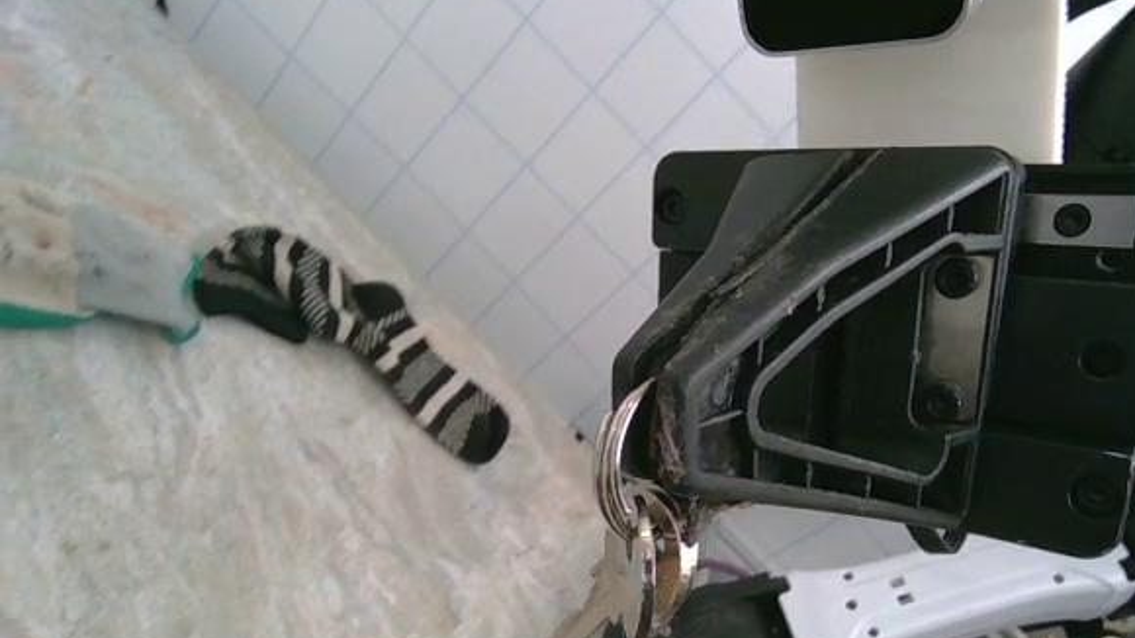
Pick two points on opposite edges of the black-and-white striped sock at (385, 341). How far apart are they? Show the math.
Physical size ≈ 22.5 cm
Edges: (242, 232), (506, 434)
Apparent size = √((506 - 242)² + (434 - 232)²) = 332 px
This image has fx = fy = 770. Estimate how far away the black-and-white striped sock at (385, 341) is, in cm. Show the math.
Distance = focal length × physical size / apparent size = 770 × 22.5 / 332 = 52.2 cm
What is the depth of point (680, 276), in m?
0.168
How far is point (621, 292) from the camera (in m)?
0.709
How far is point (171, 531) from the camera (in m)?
0.369
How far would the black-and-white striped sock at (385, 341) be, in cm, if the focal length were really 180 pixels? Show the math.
Distance = focal length × physical size / apparent size = 180 × 22.5 / 332 = 12.2 cm
